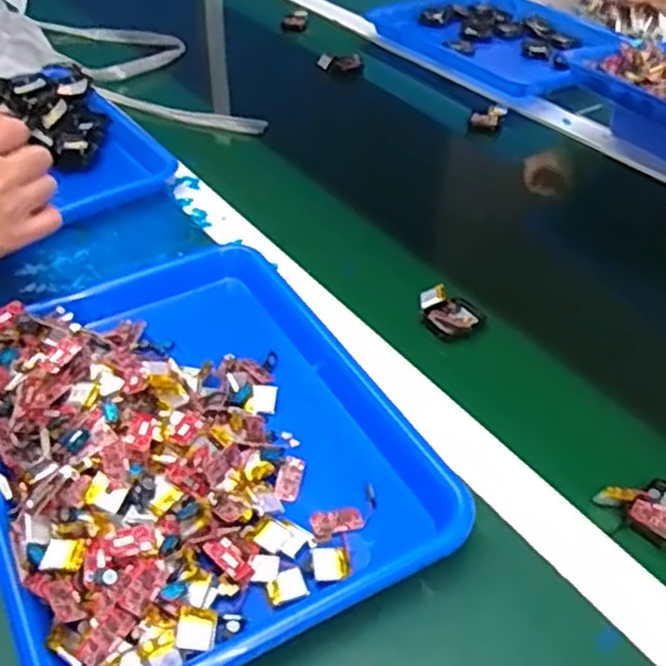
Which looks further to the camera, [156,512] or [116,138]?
[116,138]

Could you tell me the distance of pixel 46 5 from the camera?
1.242 metres

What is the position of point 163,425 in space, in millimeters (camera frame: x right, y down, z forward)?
(-106, 58, 476)

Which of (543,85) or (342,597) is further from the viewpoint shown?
(543,85)

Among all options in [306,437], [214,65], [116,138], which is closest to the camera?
[306,437]

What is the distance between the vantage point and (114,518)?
0.434m

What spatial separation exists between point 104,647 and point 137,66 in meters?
0.780

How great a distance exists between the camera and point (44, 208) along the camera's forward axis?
0.549m

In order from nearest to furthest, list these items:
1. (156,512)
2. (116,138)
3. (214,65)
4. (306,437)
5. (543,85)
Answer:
1. (156,512)
2. (306,437)
3. (116,138)
4. (543,85)
5. (214,65)

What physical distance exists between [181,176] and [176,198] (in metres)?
0.029

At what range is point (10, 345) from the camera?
54.3 centimetres

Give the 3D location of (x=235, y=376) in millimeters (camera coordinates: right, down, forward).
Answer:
(-68, 30, 528)

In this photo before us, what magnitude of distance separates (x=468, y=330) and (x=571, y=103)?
1.469 ft

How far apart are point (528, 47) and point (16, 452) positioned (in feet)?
2.654

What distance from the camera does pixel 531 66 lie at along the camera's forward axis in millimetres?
965

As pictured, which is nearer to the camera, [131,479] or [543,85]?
[131,479]

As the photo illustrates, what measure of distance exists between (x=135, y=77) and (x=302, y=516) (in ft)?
2.335

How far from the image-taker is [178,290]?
61.1 centimetres

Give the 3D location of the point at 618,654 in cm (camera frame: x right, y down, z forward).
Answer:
(14.8, 16.6, 39.4)

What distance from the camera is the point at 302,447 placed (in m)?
0.497

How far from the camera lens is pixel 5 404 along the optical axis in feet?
1.559

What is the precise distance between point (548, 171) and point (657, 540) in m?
1.035

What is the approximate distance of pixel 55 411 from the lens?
0.475 meters
